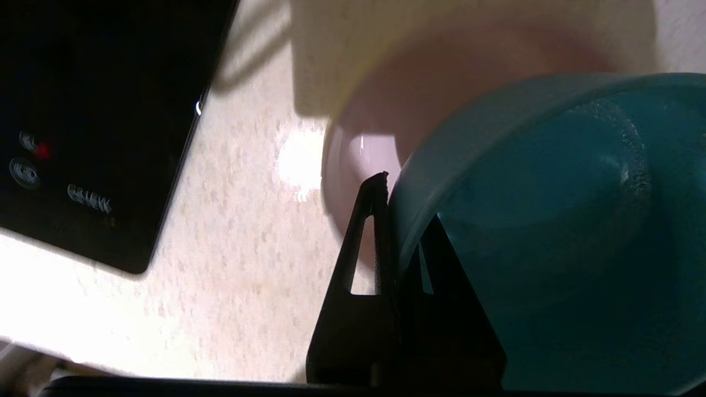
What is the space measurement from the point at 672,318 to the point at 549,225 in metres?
0.055

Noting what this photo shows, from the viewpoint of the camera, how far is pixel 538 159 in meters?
0.151

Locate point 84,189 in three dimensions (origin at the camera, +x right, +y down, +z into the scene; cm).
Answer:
(-14.5, -0.8, 19.1)

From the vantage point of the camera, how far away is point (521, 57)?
177mm

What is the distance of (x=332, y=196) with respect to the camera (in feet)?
0.675

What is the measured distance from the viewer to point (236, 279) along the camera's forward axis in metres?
0.229

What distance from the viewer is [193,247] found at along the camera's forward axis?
0.217m

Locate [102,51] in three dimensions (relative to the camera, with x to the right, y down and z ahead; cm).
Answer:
(-11.6, -7.0, 16.3)

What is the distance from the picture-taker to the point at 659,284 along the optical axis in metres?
0.144

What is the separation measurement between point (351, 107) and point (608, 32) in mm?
136

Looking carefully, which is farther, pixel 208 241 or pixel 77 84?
pixel 208 241

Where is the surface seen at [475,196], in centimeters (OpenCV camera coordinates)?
(5.3, -0.3, 15.8)

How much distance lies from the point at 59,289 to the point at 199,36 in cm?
18.9

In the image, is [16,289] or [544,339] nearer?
[544,339]

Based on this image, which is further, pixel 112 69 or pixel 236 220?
pixel 236 220

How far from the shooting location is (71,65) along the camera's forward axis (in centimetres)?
16.4

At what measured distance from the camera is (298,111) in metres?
0.183

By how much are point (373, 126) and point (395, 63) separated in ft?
0.108

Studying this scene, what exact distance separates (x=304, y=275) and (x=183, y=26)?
0.499 feet

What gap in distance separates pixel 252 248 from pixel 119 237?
0.248 ft

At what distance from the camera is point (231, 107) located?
0.593ft
